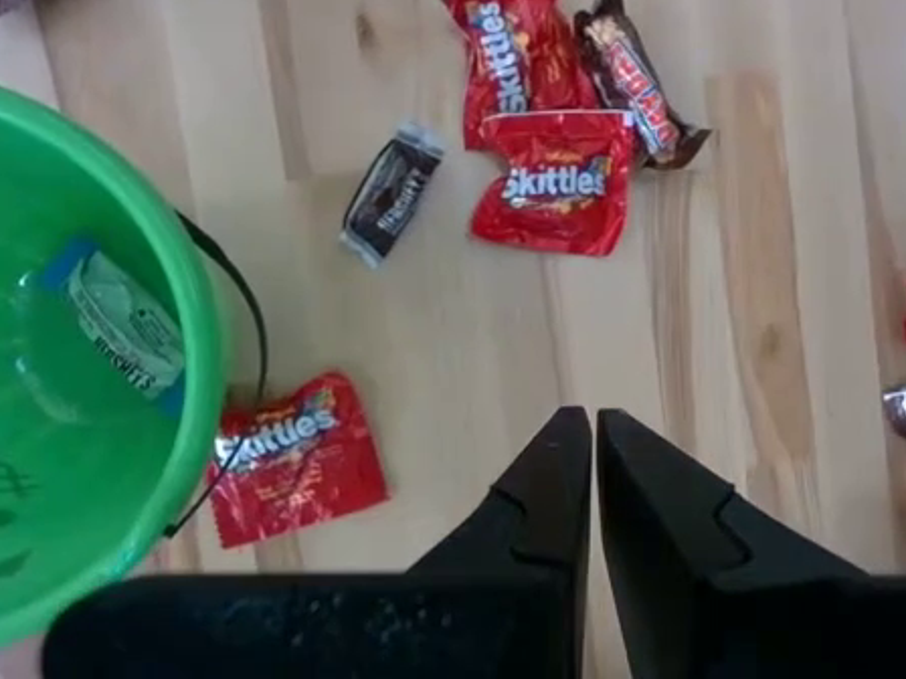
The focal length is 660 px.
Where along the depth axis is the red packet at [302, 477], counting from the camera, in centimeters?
About 32.2 cm.
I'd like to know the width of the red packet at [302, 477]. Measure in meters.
About 0.074 m.
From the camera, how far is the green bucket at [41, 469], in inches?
About 10.9 in.
